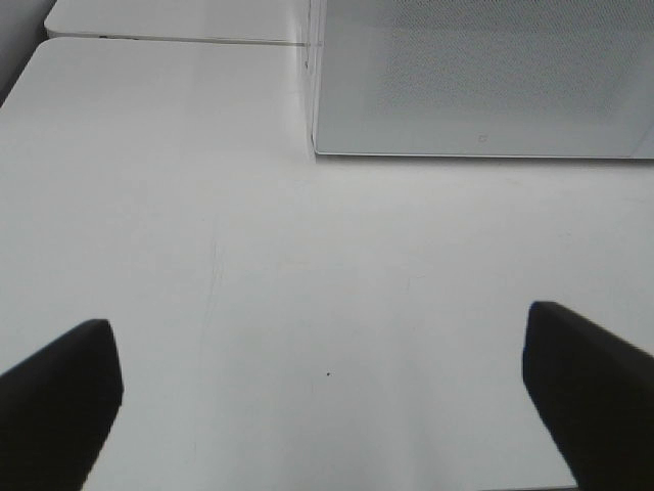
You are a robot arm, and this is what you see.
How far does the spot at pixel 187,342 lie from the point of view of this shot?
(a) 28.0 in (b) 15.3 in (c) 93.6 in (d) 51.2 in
b

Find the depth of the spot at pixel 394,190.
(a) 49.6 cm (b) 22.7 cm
a

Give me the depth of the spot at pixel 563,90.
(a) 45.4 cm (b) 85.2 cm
a

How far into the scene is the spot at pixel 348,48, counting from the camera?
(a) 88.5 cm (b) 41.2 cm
b

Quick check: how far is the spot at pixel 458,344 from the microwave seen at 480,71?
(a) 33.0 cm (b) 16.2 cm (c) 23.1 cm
c

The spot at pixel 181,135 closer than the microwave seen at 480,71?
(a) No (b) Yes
a

